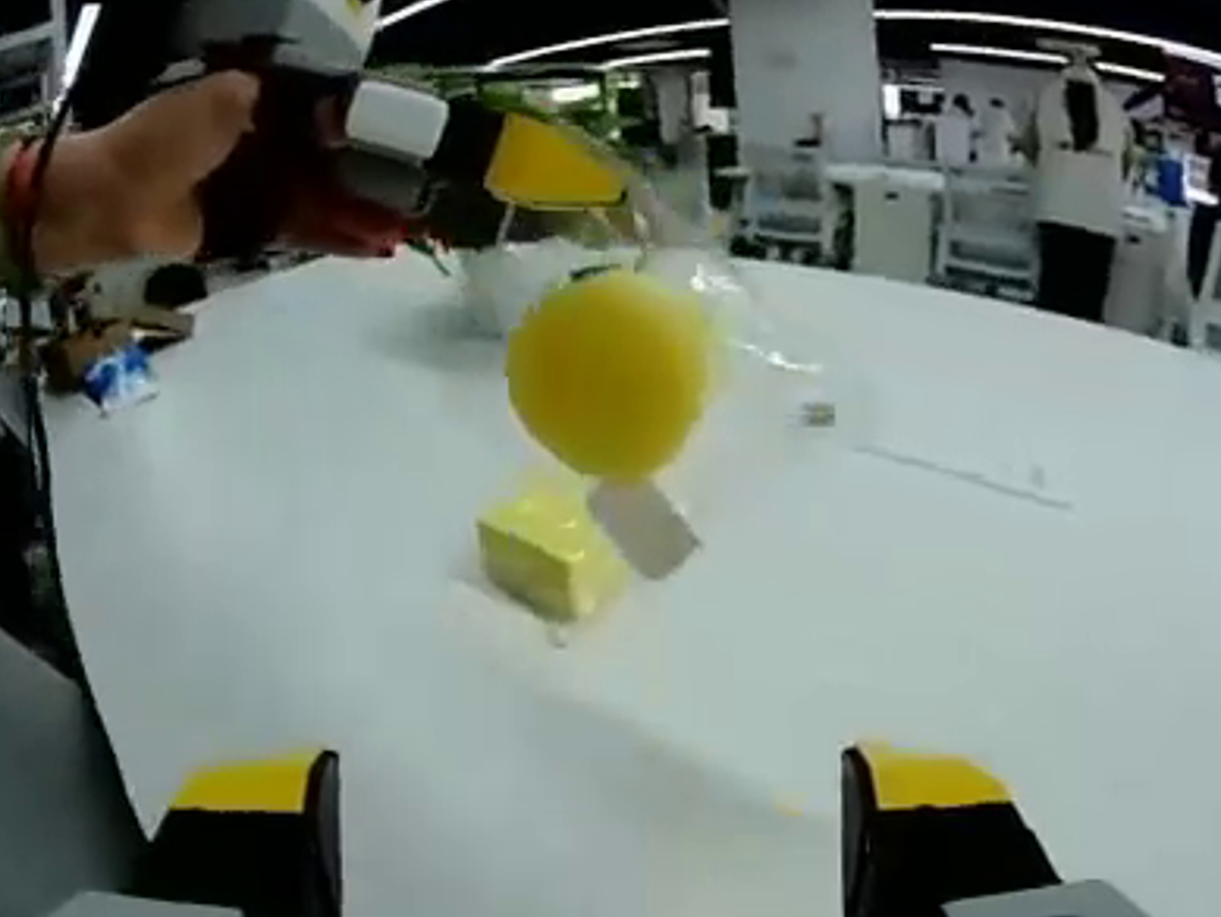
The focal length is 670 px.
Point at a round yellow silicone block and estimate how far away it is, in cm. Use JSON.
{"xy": [607, 359], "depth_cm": 23.1}
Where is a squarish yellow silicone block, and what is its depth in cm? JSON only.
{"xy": [544, 554], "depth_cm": 38.7}
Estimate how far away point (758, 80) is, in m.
4.640
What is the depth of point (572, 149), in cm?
20.9
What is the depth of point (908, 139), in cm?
456.0
